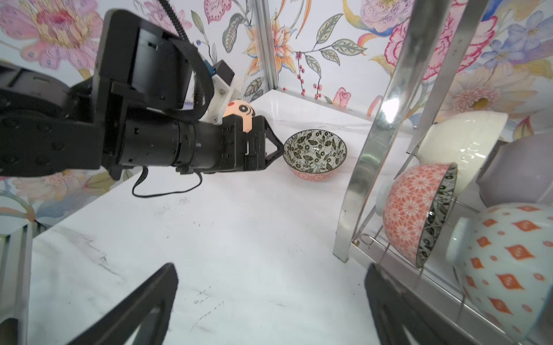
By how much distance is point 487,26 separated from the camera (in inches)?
12.42

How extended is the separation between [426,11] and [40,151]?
0.266 metres

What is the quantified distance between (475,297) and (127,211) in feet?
1.759

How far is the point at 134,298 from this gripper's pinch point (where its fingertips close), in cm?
5.4

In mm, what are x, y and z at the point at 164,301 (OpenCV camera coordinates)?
(-46, 57, 84)

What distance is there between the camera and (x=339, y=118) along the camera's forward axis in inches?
20.15

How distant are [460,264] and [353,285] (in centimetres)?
11.7

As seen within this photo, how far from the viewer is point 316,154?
41.0 centimetres

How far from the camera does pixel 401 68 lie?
0.486 ft

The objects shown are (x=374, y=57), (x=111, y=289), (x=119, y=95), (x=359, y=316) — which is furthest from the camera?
(x=374, y=57)

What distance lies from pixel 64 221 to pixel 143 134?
0.428 metres

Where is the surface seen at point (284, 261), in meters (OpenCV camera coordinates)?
(0.022, 0.139, 0.290)

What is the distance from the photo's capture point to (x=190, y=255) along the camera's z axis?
31.9cm

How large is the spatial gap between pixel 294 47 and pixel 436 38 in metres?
0.526

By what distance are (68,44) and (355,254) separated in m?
0.594

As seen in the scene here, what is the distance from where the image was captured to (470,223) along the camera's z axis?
191 mm

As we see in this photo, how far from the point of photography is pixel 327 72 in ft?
1.823

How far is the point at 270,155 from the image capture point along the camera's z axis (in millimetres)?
272

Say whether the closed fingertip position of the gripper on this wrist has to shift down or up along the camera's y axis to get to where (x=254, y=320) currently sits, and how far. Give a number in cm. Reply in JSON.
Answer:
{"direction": "down", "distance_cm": 13.9}

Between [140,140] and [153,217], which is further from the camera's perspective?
[153,217]

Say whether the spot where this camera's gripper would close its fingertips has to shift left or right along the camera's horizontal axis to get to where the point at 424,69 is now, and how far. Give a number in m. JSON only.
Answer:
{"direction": "right", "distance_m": 0.118}

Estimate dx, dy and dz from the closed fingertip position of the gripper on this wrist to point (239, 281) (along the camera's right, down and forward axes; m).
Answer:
(-0.043, 0.112, 0.187)

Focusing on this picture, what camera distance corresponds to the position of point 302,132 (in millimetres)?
403

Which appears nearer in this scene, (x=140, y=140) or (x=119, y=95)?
(x=119, y=95)

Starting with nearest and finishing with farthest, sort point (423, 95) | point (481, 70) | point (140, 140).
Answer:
point (140, 140) → point (481, 70) → point (423, 95)

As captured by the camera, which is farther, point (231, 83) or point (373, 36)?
point (373, 36)

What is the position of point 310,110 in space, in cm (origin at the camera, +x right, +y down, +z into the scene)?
(11.9, -14.4, 56.0)
